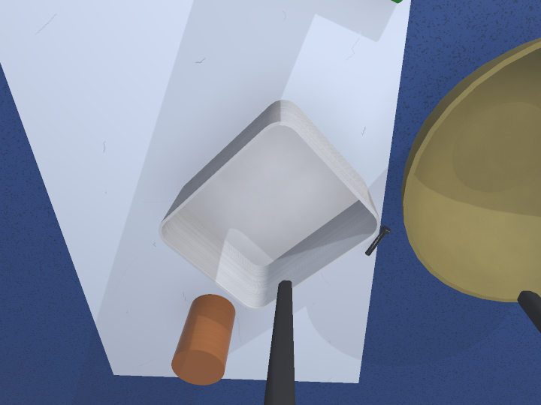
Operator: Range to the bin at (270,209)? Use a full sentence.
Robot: In camera coordinates, the bin at (270,209) has a depth of 30.6 cm.
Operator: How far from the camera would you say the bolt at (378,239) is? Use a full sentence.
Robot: Measured from the camera, the bolt at (378,239) is 31.1 cm away.
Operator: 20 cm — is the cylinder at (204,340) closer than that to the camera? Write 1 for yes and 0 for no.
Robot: 0
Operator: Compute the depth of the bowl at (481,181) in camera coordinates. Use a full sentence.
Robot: Judging by eye, the bowl at (481,181) is 28.2 cm from the camera.
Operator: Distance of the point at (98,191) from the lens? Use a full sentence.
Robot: The depth of the point at (98,191) is 31.1 cm.
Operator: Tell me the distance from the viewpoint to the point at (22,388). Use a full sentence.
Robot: In camera coordinates, the point at (22,388) has a depth of 45.5 cm.
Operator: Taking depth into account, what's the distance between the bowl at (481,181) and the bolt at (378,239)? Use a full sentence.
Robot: The Euclidean distance from the bowl at (481,181) to the bolt at (378,239) measures 9.1 cm.
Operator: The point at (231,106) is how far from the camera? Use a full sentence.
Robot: Looking through the camera, the point at (231,106) is about 26.9 cm away.
